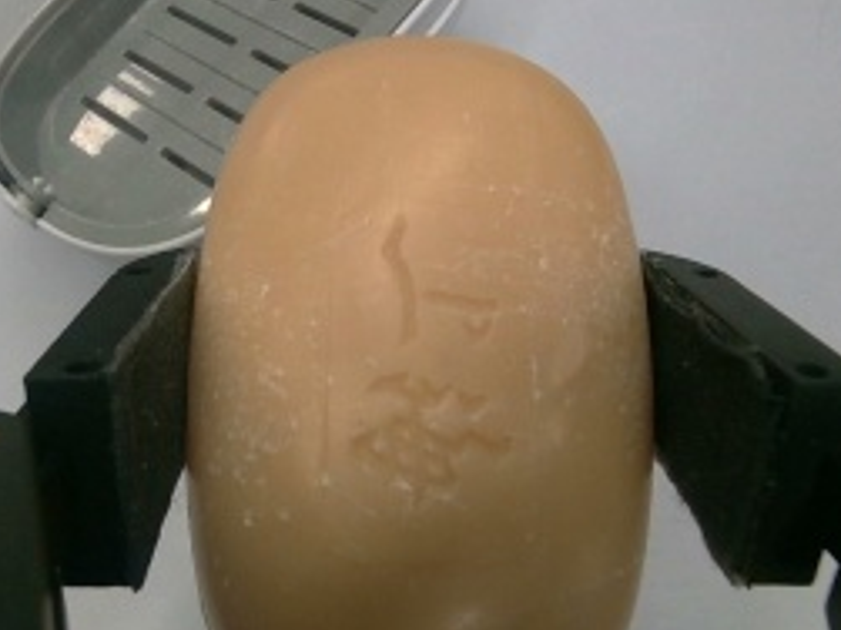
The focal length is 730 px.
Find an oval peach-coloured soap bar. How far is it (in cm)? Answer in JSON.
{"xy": [420, 460], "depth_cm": 7.7}
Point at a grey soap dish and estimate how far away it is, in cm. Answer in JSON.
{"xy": [118, 25], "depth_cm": 18.8}
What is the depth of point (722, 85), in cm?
21.3
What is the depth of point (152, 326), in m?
0.084
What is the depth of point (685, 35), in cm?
21.7
